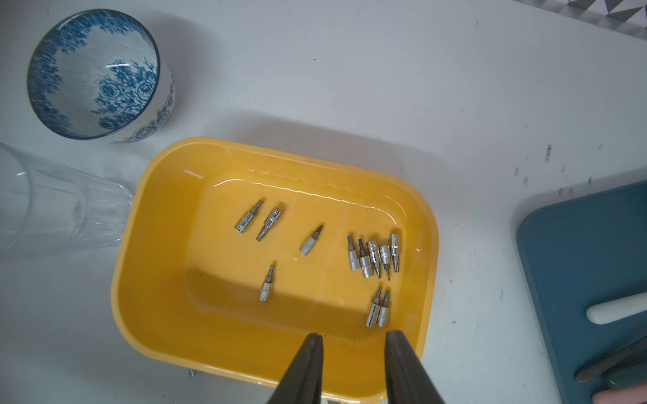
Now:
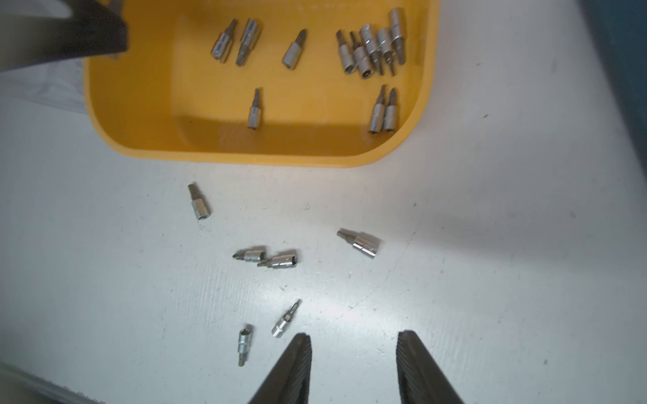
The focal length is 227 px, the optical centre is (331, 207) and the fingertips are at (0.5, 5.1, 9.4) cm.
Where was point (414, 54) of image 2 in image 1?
[406, 266]
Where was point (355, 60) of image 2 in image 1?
[360, 265]
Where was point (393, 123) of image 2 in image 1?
[384, 322]
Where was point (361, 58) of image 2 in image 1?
[365, 265]
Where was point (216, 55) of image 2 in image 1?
[239, 229]
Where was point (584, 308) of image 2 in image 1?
out of view
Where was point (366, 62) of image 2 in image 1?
[369, 268]
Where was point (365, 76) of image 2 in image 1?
[367, 276]
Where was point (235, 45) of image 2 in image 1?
[257, 221]
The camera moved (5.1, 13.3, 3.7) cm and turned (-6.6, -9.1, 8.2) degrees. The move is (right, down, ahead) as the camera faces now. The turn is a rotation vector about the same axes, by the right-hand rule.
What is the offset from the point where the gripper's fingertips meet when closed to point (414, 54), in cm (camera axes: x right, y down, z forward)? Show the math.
Same point in image 1: (406, 266)
Lens distortion: small, but non-square pixels can throw off triangulation
Estimated depth: about 18.0 cm
Right of the camera: about 6.6 cm
Down from the camera: about -11.4 cm
From the fingertips = (right, down, depth) - fingertips = (6.6, -11.4, 18.0) - (0.5, 5.1, 9.4) = (6.1, -16.5, 8.6) cm
If I closed now, would that point be between the fingertips? no
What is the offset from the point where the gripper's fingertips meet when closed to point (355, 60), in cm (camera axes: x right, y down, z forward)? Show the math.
Same point in image 1: (360, 265)
Lens distortion: small, but non-square pixels can throw off triangulation
Estimated depth: about 18.8 cm
Right of the camera: about 2.0 cm
Down from the camera: about -11.4 cm
From the fingertips = (right, down, depth) - fingertips = (2.0, -11.4, 18.8) - (0.5, 5.1, 9.4) = (1.5, -16.5, 9.4) cm
If I closed now, would that point be between the fingertips? no
